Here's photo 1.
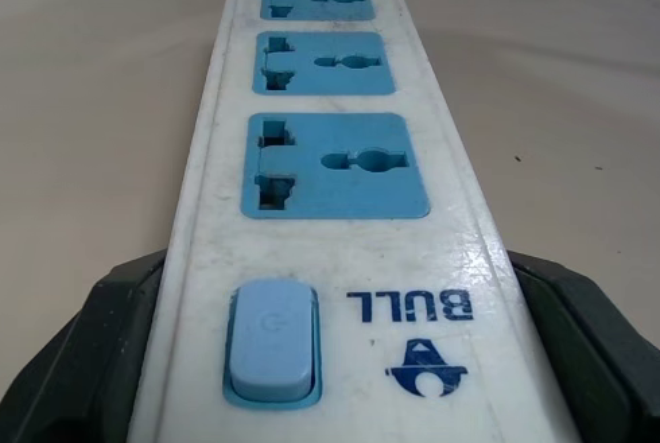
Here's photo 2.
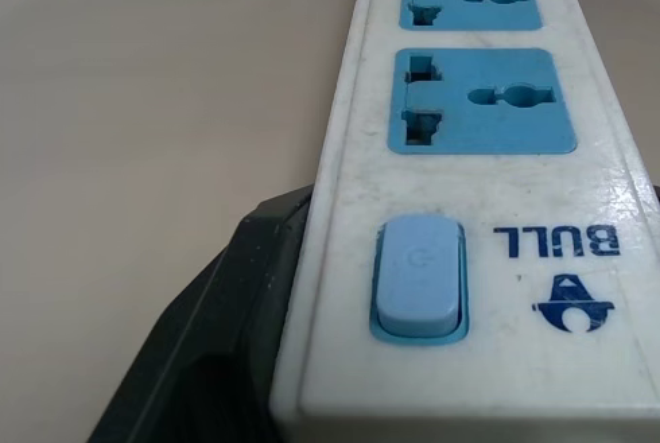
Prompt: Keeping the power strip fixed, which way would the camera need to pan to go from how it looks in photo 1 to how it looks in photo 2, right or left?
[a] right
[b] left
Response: [b]

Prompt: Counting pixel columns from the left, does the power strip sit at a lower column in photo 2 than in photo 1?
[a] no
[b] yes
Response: [a]

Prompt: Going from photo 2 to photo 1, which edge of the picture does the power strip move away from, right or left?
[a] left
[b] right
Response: [b]

